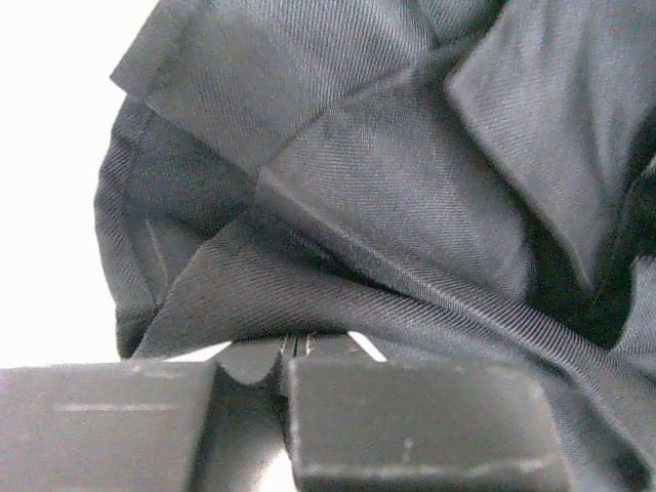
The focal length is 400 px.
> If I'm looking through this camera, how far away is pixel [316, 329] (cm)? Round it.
10 cm, roughly.
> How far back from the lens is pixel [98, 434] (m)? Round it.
0.03 m from the camera.
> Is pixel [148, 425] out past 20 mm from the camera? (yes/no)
Yes
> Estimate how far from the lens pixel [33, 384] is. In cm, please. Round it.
3 cm from the camera.
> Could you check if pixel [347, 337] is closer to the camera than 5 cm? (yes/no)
No
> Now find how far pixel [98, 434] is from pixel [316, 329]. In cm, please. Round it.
They're about 7 cm apart.
